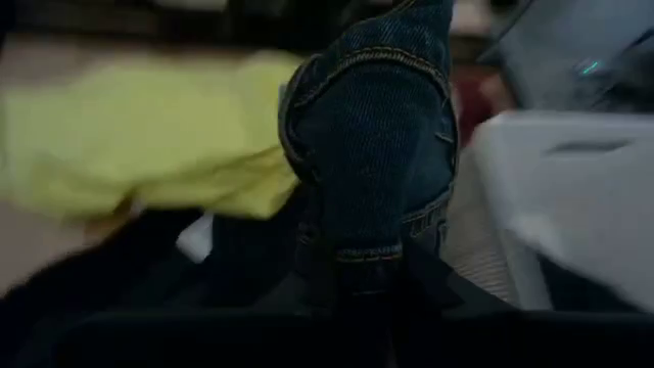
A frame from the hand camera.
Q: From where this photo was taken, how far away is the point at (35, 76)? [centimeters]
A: It's about 43 cm away.
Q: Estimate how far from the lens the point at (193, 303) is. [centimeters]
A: Close to 32 cm.
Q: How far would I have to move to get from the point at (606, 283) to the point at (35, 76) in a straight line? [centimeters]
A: It's about 70 cm.
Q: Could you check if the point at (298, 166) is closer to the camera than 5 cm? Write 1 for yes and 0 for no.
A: 0
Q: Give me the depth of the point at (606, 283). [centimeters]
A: Depth: 30 cm.
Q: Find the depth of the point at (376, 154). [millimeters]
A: Around 88 mm.
